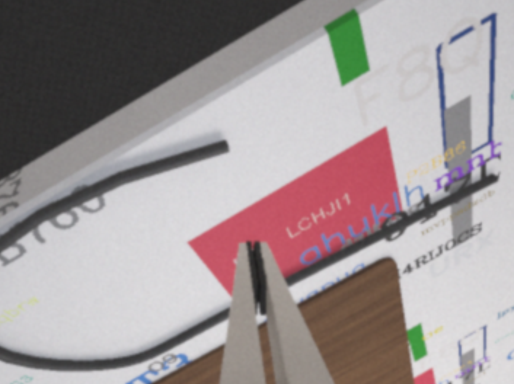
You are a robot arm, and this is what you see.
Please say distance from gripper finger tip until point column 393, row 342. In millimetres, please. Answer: approximately 217 mm
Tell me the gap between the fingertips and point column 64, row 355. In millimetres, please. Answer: approximately 115 mm
